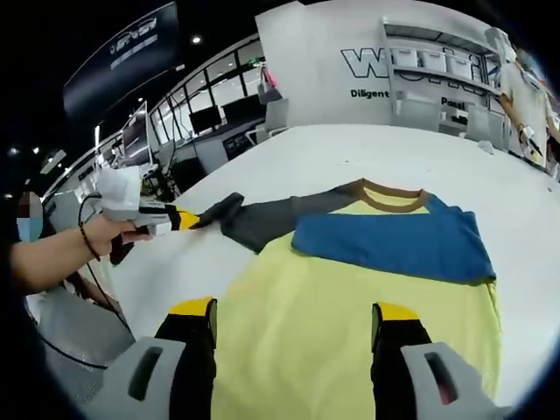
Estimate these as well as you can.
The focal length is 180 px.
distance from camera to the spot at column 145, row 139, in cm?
About 43.6 centimeters.
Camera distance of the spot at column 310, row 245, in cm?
Somewhere near 24.9 centimeters.
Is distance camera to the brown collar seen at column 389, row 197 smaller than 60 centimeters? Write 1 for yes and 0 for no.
1
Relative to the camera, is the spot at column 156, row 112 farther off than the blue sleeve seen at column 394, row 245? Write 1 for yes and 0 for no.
1
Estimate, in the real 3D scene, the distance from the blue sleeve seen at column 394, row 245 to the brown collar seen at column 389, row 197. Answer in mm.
They're about 120 millimeters apart.
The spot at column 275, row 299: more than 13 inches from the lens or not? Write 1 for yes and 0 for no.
0
